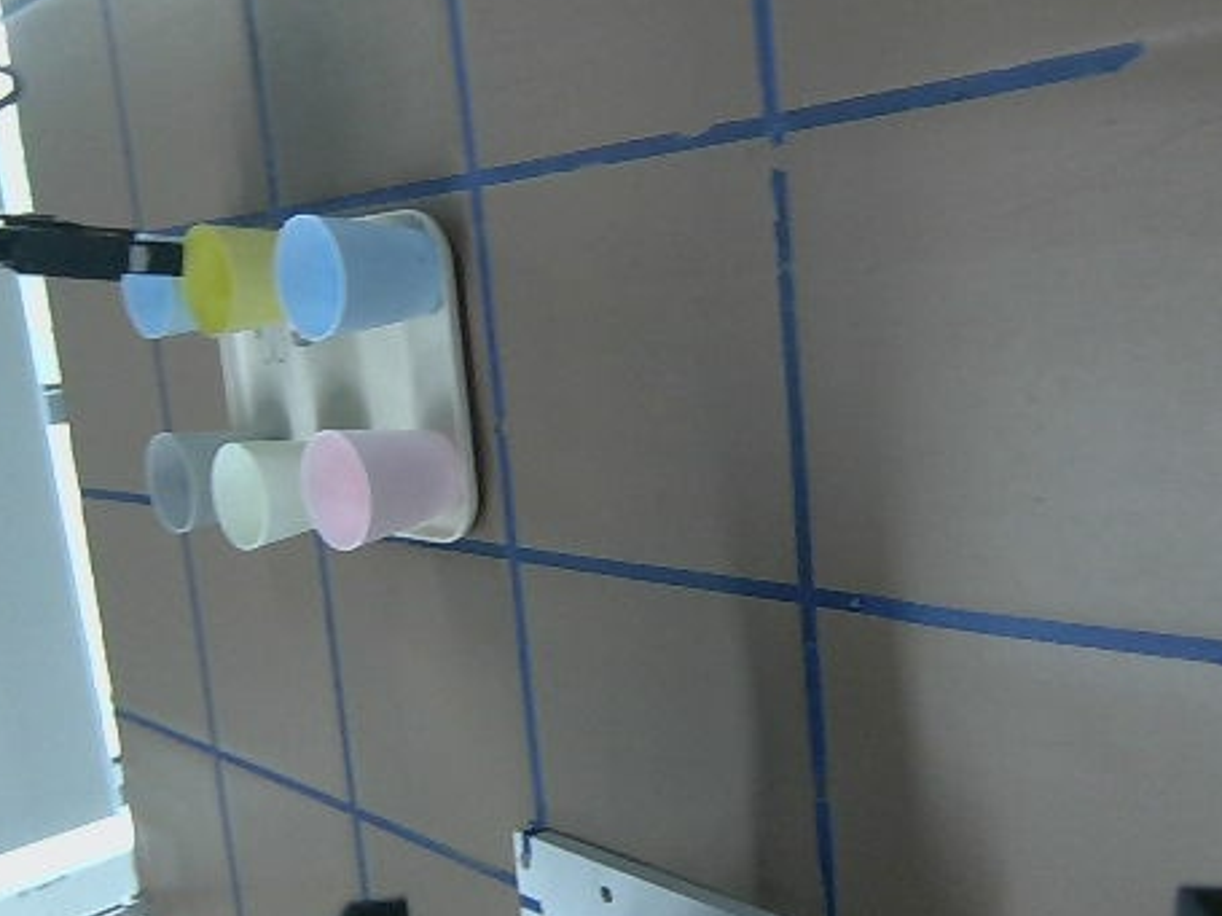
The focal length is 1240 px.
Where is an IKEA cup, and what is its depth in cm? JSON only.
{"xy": [350, 272], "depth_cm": 74.3}
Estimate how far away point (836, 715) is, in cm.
64.7
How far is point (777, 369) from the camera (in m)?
0.634
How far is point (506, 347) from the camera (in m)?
0.781
